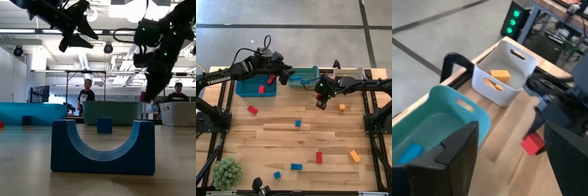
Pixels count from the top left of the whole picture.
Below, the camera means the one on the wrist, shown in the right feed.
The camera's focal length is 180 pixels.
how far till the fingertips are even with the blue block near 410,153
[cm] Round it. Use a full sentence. Measured along the approach axis, the fingertips are short of the blue block near 410,153 by 16 cm.
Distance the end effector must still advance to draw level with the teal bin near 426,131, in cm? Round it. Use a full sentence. Measured along the approach axis, the fingertips are short of the teal bin near 426,131 by 22 cm.
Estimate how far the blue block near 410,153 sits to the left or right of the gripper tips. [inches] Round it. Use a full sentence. In the left-right direction, the blue block near 410,153 is displaced from the claw by 7 in to the left.
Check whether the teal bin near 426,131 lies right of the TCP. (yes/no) no
